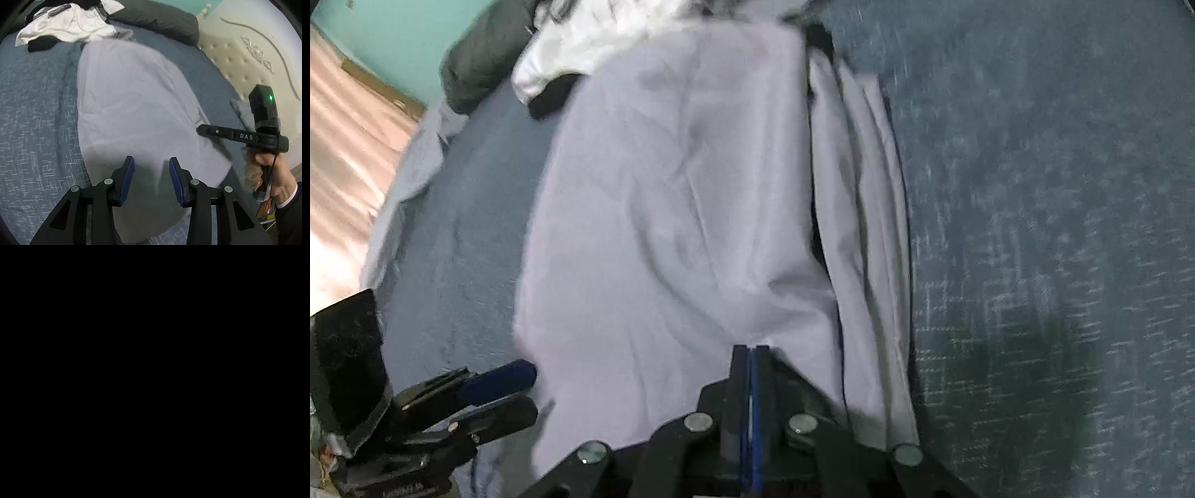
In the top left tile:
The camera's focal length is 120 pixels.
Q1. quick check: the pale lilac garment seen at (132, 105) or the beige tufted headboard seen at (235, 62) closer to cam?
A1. The pale lilac garment

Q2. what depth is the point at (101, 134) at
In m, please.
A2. 0.13 m

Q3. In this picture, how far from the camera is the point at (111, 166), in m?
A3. 0.12 m

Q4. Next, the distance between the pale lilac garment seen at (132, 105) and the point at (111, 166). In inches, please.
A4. 3 in

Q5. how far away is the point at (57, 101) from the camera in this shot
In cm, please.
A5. 14 cm

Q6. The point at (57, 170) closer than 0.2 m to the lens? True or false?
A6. True

